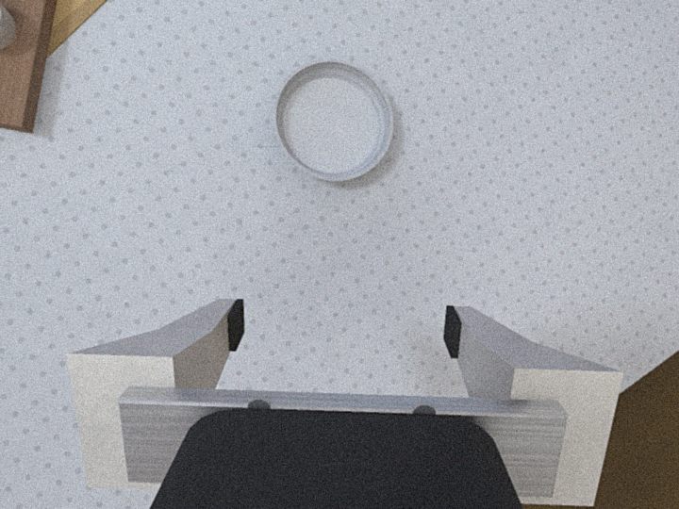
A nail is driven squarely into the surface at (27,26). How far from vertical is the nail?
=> 0°
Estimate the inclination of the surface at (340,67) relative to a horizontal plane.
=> 71°
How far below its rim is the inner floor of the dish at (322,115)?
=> 1.4 centimetres
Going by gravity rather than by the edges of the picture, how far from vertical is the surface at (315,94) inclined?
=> 90°
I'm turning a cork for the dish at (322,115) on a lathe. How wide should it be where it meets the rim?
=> 7.8 centimetres
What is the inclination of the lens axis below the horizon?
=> 79°
